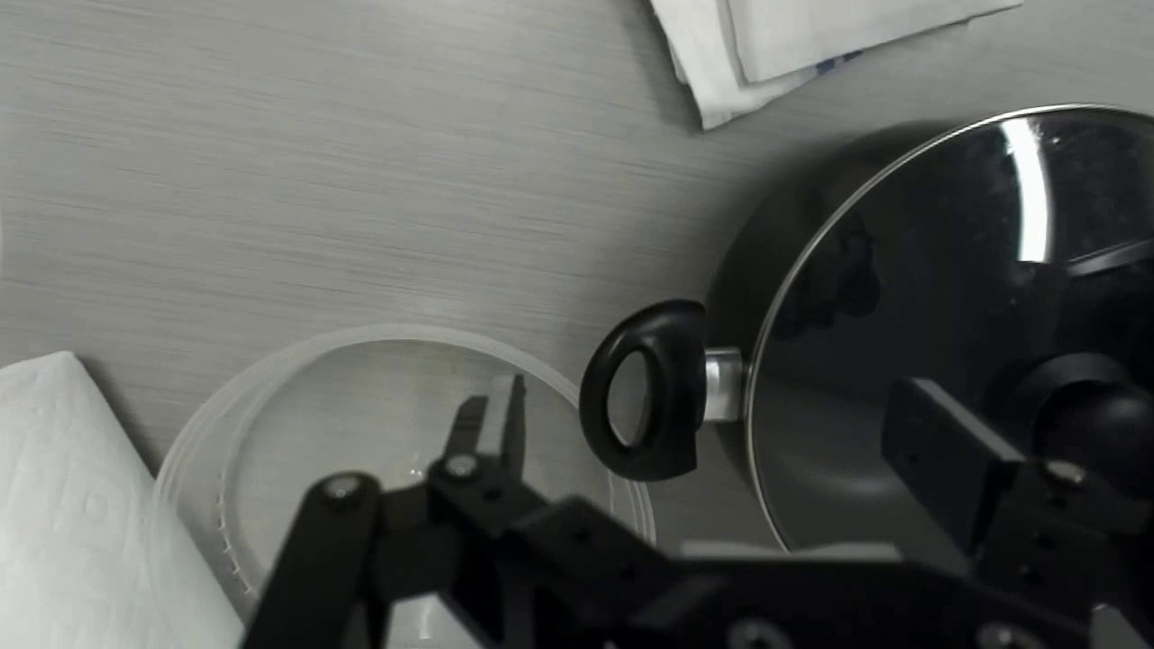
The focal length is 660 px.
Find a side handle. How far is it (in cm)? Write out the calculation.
Pixel: (675, 396)
Endpoints: (642, 309), (642, 481)
Size in pixels = 481 - 309 = 172 px
Actual size ~ 7.3 cm
Distance = focal length * actual size / size in pixels = 660 * 7.3 / 172 = 28.0 cm
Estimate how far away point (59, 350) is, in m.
0.364
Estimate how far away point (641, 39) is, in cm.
34.3
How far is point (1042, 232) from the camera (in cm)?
28.3
